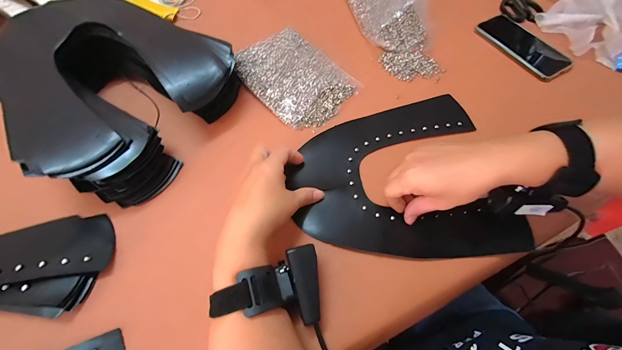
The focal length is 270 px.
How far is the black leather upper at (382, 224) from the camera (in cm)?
35.6
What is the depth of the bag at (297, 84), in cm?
42.2
